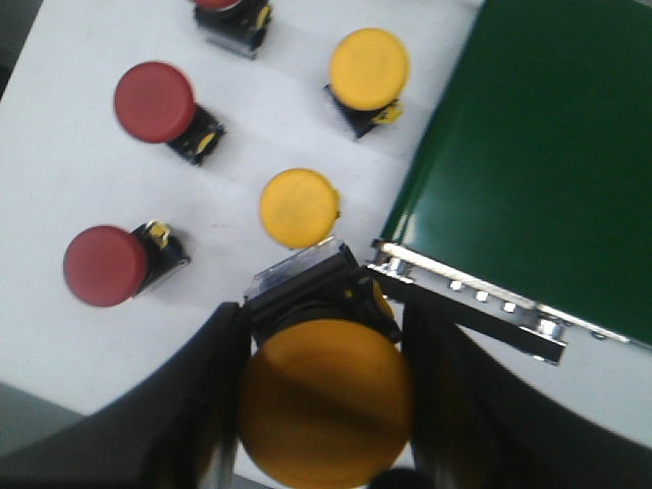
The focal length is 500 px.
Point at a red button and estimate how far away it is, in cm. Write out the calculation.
Position in the image: (105, 260)
Edge pixels: (67, 248), (139, 284)
Apparent size = √((139 - 67)² + (284 - 248)²) = 80 px
Real size ≈ 3.8 cm
Distance = focal length · real size / apparent size = 500 · 3.8 / 80 = 23.8 cm
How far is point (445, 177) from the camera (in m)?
0.242
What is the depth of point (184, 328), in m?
0.312
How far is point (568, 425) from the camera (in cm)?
7.1
